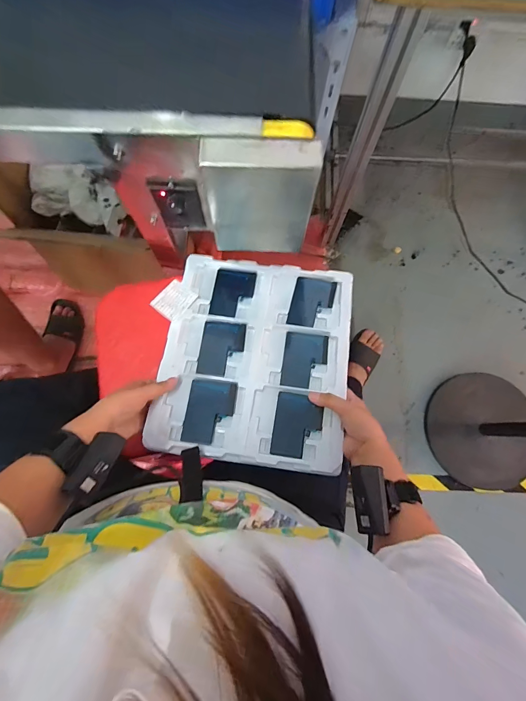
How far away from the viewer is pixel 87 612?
0.179m

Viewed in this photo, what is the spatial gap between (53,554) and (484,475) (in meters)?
1.193

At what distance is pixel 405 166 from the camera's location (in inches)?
48.51

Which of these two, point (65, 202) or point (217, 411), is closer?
point (217, 411)

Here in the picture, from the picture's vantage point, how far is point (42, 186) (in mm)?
846

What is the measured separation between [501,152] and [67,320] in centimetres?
168.7

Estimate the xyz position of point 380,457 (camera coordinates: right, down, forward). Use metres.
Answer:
(0.150, 0.137, 0.438)

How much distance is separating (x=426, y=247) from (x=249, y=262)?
2.903 ft

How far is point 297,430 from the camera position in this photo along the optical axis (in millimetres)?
488

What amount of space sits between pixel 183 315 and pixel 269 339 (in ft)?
0.471

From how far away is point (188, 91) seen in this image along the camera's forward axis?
83.8cm

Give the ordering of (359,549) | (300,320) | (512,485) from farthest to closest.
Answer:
(512,485) > (300,320) > (359,549)

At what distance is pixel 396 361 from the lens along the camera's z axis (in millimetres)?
1085

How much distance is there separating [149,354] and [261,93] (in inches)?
28.53

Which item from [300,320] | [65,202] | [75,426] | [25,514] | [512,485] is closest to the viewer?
[25,514]

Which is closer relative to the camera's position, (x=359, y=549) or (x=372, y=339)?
(x=359, y=549)

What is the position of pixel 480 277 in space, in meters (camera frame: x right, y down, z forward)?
(0.745, -0.250, 1.176)

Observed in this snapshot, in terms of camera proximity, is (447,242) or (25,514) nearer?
(25,514)

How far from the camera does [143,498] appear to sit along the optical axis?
1.226ft

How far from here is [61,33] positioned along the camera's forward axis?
0.624 meters

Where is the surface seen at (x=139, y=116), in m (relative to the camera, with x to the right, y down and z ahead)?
(-0.126, -0.238, 0.347)

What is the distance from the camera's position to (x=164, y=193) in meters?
0.430

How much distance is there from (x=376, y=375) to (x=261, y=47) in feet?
2.984
